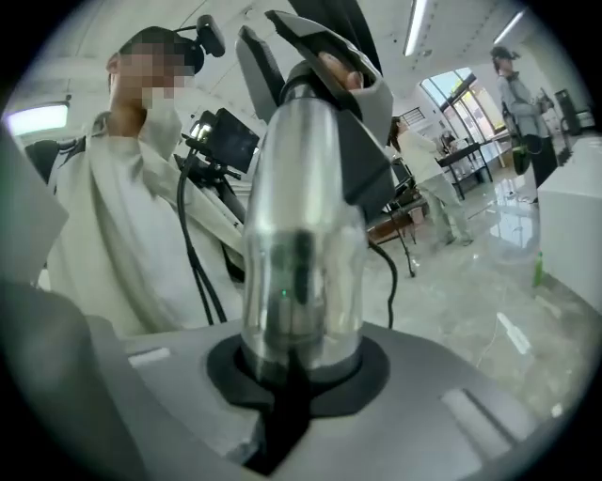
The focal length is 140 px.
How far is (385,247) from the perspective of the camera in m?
2.204

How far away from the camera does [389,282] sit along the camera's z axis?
136.2 cm

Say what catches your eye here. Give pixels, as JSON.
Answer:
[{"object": "shiny silver wand", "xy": [301, 271]}]
